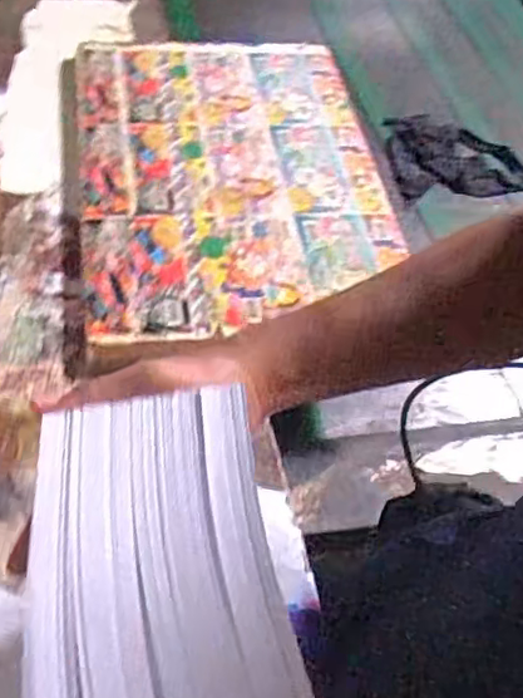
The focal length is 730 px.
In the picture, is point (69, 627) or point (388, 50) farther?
point (388, 50)

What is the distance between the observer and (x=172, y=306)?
681 millimetres

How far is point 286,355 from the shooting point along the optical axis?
0.427 m

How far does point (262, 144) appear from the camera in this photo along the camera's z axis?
843 millimetres

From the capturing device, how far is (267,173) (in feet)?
2.675

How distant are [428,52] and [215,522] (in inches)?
44.69

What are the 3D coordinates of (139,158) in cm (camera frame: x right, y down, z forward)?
(-13.7, -21.2, 79.3)

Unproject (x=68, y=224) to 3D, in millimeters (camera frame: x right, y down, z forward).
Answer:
(-202, -130, 735)

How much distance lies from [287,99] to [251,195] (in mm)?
188

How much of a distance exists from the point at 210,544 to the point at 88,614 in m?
0.060

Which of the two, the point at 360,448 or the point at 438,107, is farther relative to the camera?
the point at 438,107

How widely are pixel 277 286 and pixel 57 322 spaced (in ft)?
0.709

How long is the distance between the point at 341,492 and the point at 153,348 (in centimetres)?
23.5

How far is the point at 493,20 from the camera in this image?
1.351 metres

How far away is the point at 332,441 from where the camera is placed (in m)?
0.759

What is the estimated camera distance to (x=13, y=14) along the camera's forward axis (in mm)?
970

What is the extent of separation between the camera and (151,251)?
719 millimetres

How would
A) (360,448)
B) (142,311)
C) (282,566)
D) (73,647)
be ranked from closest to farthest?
(73,647), (282,566), (142,311), (360,448)

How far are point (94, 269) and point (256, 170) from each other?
23.0cm

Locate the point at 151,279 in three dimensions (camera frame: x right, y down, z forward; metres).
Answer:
(-0.109, -0.068, 0.699)

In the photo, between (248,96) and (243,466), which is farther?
(248,96)

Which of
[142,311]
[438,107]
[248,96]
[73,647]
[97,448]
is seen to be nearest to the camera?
[73,647]

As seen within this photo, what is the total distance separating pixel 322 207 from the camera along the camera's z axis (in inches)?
31.32
